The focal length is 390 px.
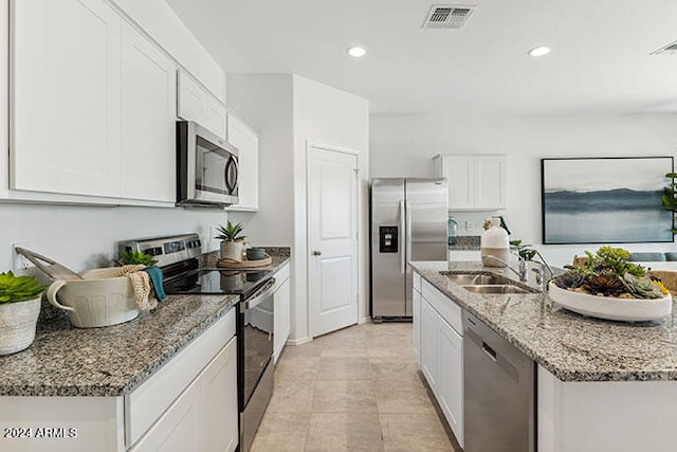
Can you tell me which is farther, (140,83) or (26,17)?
(140,83)

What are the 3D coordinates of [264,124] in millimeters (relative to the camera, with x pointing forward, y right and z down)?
(3898, -727, -1004)

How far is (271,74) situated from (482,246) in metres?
2.56

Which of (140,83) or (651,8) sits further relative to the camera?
(651,8)

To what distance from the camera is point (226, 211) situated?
3660mm

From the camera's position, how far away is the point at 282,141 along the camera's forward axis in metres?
3.88

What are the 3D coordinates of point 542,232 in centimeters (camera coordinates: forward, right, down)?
(554, 286, 9)

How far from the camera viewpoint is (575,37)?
3111 mm

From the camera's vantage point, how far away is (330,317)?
426cm

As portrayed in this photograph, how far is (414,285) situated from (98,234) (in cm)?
228

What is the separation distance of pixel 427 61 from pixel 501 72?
33.4 inches

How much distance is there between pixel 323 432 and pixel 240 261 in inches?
51.3

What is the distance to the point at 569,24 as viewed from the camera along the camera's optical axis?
2.90 m

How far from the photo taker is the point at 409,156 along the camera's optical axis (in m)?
5.55

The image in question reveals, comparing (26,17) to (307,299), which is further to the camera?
(307,299)

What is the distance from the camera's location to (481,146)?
18.3 ft

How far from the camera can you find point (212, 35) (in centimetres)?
306

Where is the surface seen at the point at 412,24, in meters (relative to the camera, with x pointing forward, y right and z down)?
(2.89, 0.54, -1.47)

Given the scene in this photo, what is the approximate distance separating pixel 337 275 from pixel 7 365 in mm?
3406

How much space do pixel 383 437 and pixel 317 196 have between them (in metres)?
2.44

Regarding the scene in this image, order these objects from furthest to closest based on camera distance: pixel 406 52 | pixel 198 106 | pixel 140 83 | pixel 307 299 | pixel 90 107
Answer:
pixel 307 299 > pixel 406 52 > pixel 198 106 > pixel 140 83 > pixel 90 107

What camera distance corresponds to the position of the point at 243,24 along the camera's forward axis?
2.90m

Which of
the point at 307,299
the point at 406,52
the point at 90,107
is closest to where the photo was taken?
the point at 90,107
